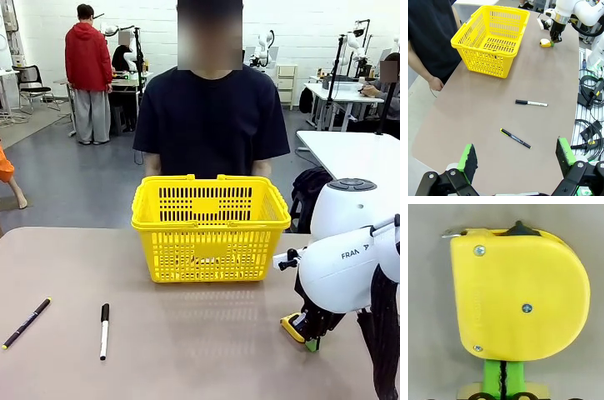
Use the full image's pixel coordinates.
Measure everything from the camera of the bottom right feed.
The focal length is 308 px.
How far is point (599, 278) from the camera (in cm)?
14.2
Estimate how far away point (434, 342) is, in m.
0.15
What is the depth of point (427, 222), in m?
0.13
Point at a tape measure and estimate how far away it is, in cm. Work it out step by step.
Position in the image: (521, 293)
Opposite edges: (455, 295), (590, 295)
Size in pixels = 590 - 455 = 135 px
Physical size ≈ 5.1 cm
Distance = focal length · physical size / size in pixels = 308 · 5.1 / 135 = 11.6 cm
